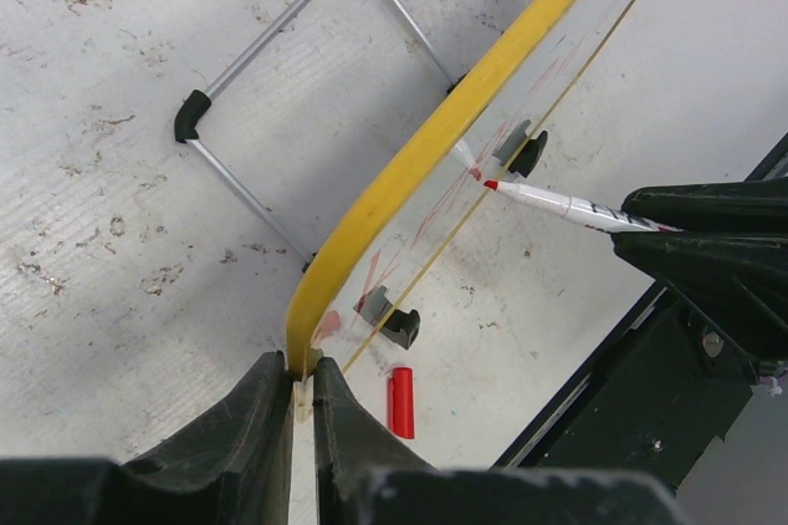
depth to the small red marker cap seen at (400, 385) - 31.5 cm
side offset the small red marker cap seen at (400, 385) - 5.2 cm right
